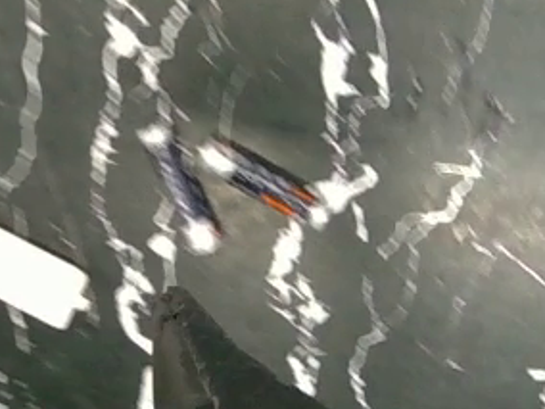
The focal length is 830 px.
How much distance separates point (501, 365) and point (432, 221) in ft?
0.171

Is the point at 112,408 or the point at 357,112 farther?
the point at 112,408

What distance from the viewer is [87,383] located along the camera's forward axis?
0.962 feet

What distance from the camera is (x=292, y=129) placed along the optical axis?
0.860ft

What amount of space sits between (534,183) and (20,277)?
0.548ft

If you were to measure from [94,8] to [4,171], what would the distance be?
6.4 cm

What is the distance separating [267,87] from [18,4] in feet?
0.274

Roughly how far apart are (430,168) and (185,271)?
0.275 feet

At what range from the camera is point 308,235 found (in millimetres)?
271

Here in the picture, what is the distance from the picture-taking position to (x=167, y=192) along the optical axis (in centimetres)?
27.0

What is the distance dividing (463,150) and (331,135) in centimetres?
3.8

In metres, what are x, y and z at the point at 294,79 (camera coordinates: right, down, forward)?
(0.005, -0.038, 0.258)

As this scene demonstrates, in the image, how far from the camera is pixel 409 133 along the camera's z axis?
0.854 ft

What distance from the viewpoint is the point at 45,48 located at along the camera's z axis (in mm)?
259

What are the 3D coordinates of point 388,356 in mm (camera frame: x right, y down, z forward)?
(36, 49, 281)

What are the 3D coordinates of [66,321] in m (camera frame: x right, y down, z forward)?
(-0.073, 0.041, 0.285)

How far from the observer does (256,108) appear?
0.856 feet

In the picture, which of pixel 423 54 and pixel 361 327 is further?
pixel 361 327

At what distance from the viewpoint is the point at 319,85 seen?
25.8 cm

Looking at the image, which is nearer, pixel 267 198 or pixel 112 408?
pixel 267 198

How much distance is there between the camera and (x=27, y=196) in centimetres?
27.5
